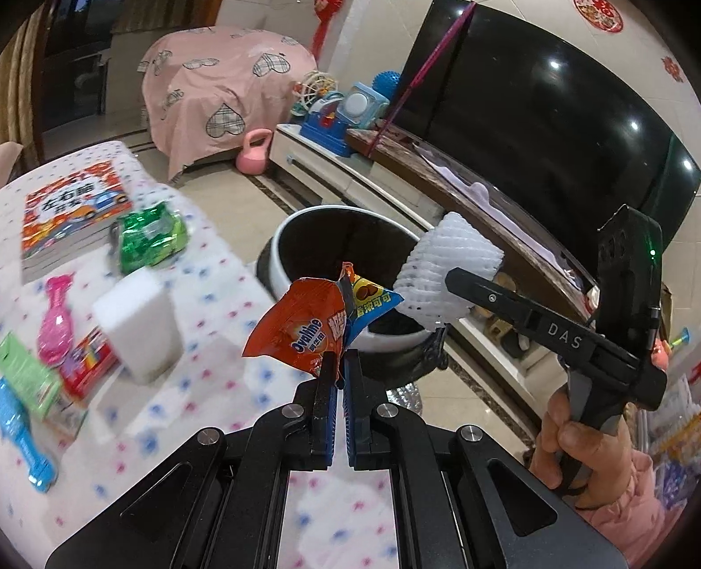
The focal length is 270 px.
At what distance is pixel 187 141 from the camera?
0.977 metres

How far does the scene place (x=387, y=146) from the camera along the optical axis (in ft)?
3.028

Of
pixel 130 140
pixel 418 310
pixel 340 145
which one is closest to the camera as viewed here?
pixel 418 310

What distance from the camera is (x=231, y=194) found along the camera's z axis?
3.850 feet

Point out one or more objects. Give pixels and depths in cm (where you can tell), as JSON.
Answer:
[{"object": "polka-dot tablecloth", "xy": [208, 308], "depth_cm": 21.5}, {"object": "orange Ovaltine wrapper", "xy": [301, 330], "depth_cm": 13.1}, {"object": "pink toy", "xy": [56, 326]}, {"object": "green carton", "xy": [24, 373]}, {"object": "blue toy", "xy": [21, 436]}, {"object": "picture book", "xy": [68, 218]}]

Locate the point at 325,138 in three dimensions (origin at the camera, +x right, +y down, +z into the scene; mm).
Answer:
(-102, -633, 1062)

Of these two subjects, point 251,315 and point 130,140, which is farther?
point 130,140

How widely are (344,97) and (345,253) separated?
1.104 metres

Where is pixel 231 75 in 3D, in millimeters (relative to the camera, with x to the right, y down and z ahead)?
(-591, -1085, 1001)

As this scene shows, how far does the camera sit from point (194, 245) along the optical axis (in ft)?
0.835

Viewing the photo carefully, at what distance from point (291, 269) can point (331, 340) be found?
0.744 ft

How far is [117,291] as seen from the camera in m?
0.113

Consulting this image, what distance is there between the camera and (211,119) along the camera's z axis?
999 mm

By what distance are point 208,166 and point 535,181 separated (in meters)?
1.574

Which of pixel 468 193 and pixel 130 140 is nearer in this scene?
pixel 468 193

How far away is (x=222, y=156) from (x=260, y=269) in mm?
1326

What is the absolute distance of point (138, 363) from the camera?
0.131m

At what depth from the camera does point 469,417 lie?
765 millimetres
